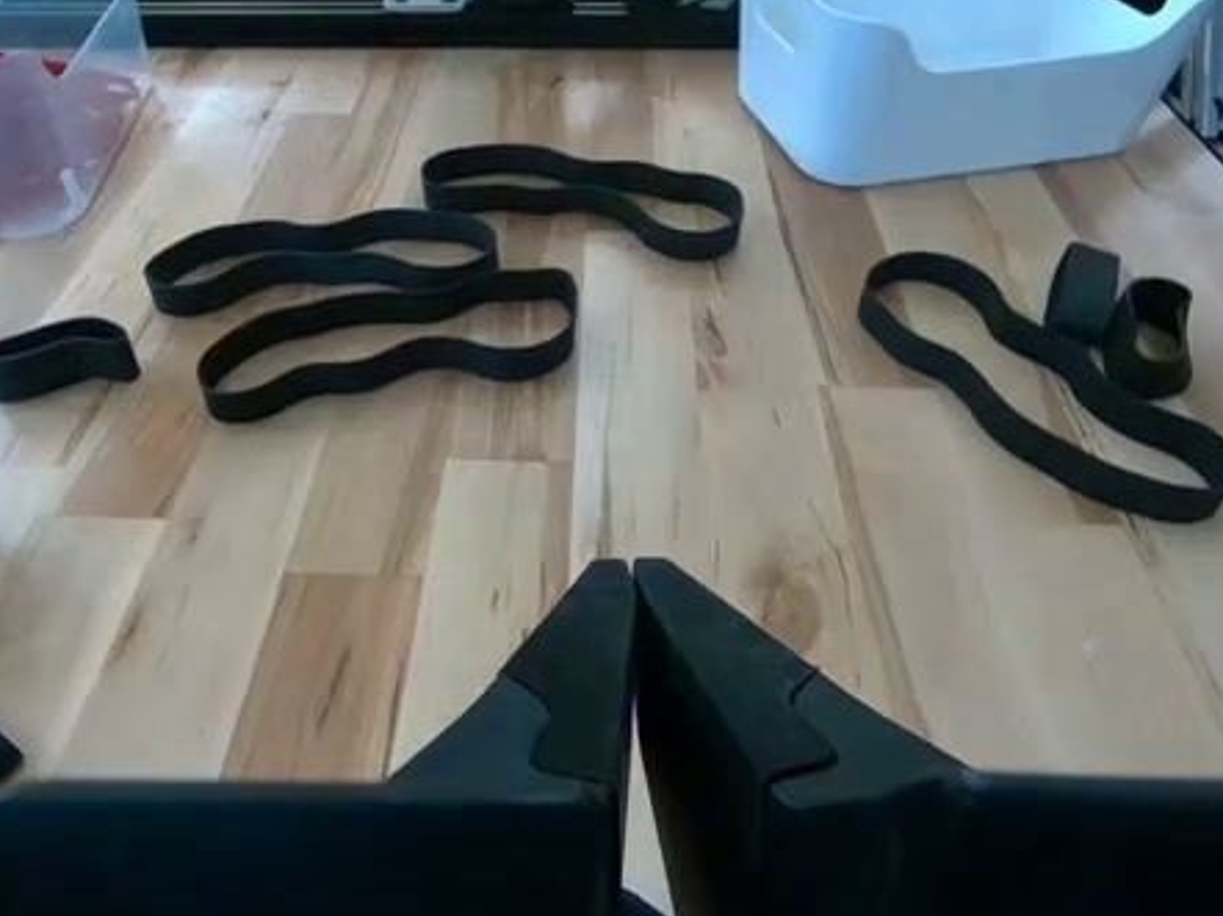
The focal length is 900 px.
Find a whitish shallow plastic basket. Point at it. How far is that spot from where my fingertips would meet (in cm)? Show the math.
Where the fingertips would meet: at (639, 603), depth ≈ 11.0 cm
Whitish shallow plastic basket: at (928, 84), depth ≈ 37.1 cm
Ahead = object depth − fingertip depth = 37.1 − 11.0 = 26.1 cm
Right of the fingertips ≈ 14.5 cm
Down from the fingertips ≈ -17.0 cm
Total distance = √(ahead² + right² + down²) = √(26.1² + 14.5² + (-17.0)²) = 34.4 cm
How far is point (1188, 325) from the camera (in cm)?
35.4
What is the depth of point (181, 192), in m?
0.434
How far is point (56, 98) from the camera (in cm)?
38.6
